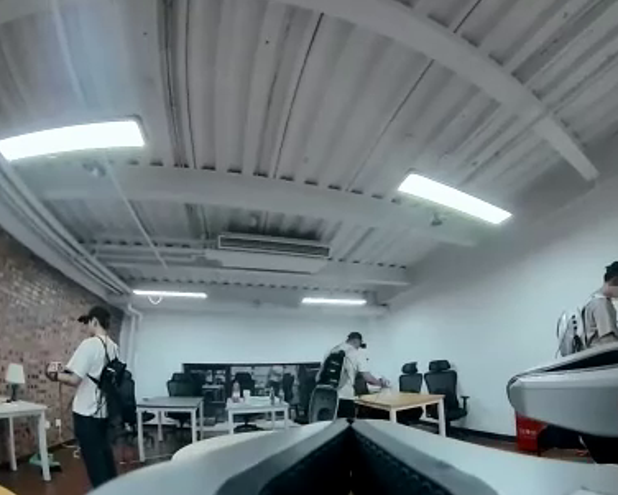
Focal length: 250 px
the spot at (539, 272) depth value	2106 mm
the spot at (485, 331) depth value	2704 mm
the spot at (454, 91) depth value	1557 mm
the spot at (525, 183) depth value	2203 mm
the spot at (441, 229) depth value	2827 mm
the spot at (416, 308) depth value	4235 mm
